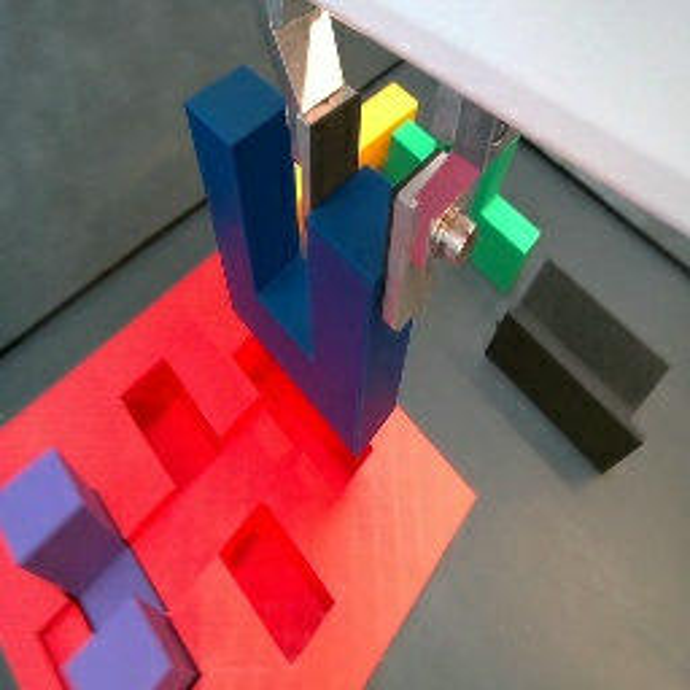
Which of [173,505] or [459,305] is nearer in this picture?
[173,505]

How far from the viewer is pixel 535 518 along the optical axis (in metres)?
0.322

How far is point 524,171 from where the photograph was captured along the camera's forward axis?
49.2cm

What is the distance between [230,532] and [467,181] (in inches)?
8.23

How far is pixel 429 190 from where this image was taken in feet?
0.381

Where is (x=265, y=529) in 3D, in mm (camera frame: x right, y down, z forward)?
(-49, 93, 287)

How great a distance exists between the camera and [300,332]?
208 millimetres

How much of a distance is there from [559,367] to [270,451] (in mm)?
225

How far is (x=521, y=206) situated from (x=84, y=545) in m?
0.462

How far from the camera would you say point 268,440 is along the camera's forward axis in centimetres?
28.1

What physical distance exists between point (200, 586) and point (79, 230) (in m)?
0.256

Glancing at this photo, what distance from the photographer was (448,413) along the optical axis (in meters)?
0.352

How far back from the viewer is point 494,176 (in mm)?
364

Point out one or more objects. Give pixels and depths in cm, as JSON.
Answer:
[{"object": "red board", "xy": [408, 513], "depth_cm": 26.1}]

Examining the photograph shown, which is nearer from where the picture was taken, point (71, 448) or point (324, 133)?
point (324, 133)

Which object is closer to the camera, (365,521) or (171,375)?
(365,521)

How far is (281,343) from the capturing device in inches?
8.68

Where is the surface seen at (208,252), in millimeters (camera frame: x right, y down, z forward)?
(-121, -68, 397)
